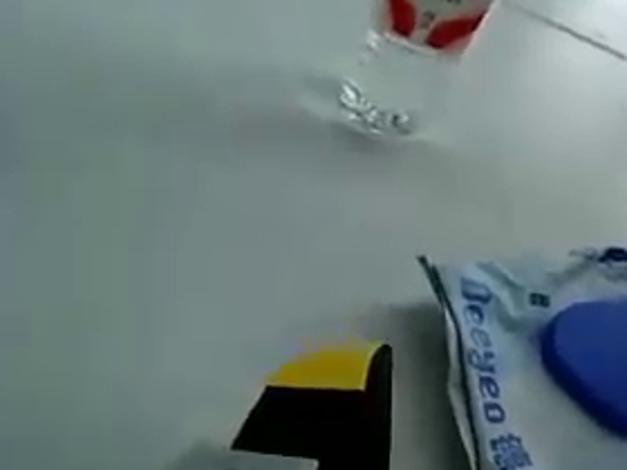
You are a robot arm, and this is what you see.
Q1. Find a blue-printed packet. Give the pixel, then the depth in cm.
A1. (607,368), 16.3 centimetres

Q2. Please verify whether the lens is less than 10 centimetres from the spot at (435,433).
A2. no

Q3. Which is further into the scene, the spot at (605,204) or the spot at (567,348)?
A3. the spot at (605,204)

